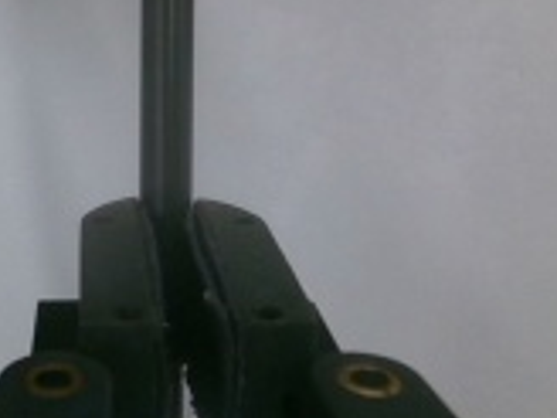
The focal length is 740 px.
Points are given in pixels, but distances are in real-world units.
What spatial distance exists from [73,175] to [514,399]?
0.128m

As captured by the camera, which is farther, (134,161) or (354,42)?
(354,42)

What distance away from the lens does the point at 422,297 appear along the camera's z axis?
203mm

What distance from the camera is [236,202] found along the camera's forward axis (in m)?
0.210

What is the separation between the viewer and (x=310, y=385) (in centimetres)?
7.1

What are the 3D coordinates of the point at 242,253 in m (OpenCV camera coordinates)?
(-0.004, 0.005, 0.084)

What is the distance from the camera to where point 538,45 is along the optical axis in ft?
0.801

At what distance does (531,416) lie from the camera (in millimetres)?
191

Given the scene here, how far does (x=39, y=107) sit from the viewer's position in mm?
220

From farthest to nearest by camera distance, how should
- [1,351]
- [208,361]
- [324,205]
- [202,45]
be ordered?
[202,45] → [324,205] → [1,351] → [208,361]

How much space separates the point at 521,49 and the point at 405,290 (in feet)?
0.290

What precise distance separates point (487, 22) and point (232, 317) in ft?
0.649

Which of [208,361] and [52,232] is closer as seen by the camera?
[208,361]

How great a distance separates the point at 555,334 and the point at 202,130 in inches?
4.16

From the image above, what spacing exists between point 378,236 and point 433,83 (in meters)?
0.054

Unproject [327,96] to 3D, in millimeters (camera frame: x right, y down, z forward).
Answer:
(13, -33, 230)

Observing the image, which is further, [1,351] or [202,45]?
[202,45]

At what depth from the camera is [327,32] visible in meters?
0.241

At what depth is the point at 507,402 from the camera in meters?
0.192

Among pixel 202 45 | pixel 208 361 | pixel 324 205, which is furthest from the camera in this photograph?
pixel 202 45

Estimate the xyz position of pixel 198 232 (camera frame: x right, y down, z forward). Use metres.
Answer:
(-0.010, 0.003, 0.089)

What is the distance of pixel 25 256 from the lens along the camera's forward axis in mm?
197

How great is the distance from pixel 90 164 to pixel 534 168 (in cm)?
12.4
